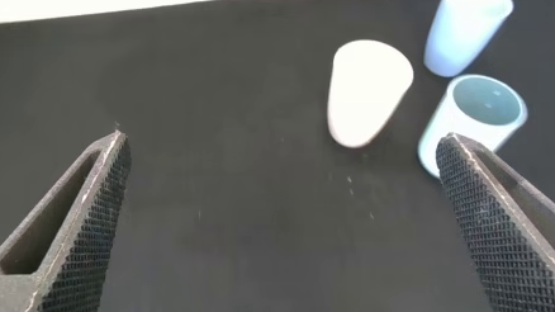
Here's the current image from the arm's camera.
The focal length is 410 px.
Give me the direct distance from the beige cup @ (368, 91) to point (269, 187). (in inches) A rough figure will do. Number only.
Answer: 6
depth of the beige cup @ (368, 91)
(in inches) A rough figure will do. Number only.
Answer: 16
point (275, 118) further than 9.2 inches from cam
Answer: Yes.
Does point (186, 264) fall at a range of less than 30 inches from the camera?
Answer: Yes.
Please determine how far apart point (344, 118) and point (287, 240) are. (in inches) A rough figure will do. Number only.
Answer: 6
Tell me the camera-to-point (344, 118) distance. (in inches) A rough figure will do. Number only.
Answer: 18
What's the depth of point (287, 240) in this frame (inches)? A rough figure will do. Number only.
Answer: 16
